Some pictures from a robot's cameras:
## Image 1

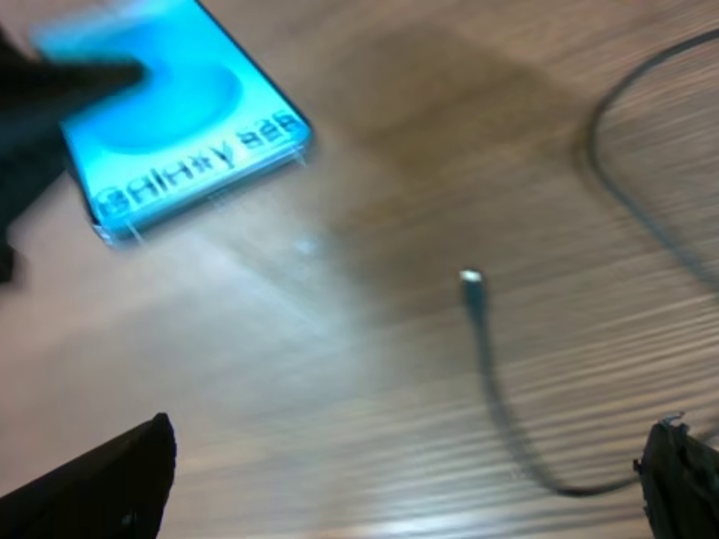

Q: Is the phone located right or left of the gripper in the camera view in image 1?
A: Left.
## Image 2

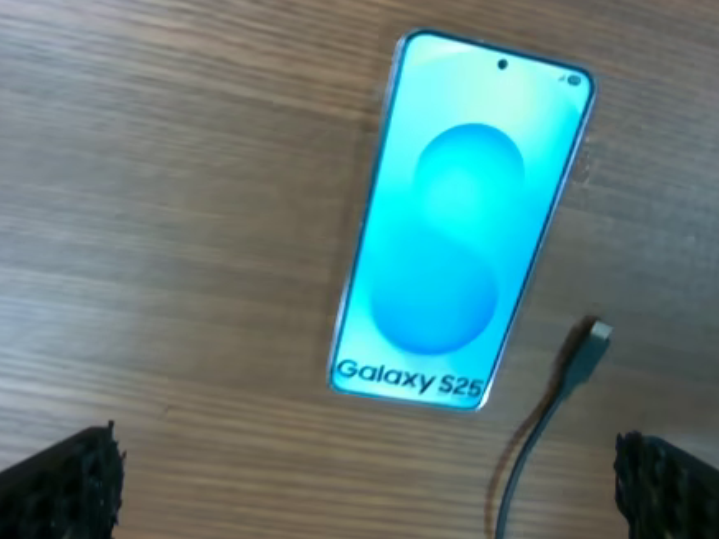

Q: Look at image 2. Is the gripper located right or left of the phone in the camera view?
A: Left.
